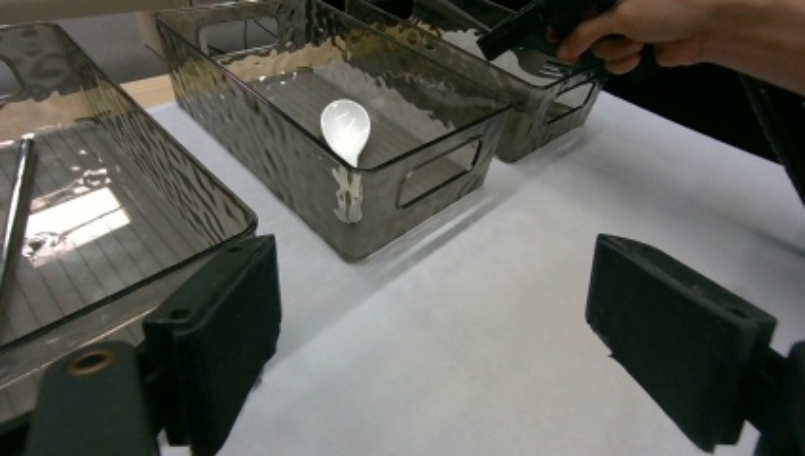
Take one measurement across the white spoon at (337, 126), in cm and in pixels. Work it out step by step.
True size ≈ 4.4 cm
Edges: (319, 119), (366, 138)
Size in the image = √((366 - 319)² + (138 - 119)²) = 51 px
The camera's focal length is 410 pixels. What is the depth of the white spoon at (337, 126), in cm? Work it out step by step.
Depth = focal length × true size / size in the image = 410 × 4.4 / 51 = 35.4 cm
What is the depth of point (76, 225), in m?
0.26
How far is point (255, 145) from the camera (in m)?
0.29
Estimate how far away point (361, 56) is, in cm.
39.2
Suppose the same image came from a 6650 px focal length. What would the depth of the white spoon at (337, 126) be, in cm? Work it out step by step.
Depth = focal length × true size / size in the image = 6650 × 4.4 / 51 = 573.7 cm
